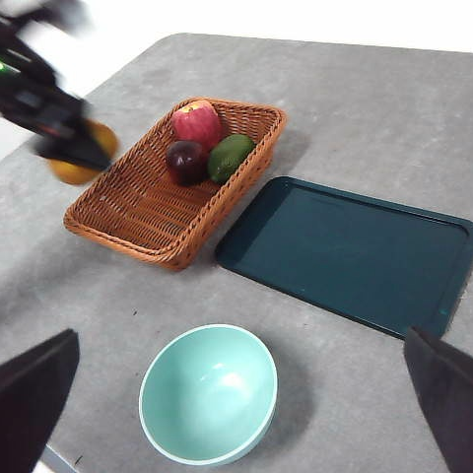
Distance from the claw tips to the dark tray at pixel column 387, row 265 is estimated at 38.7 cm.
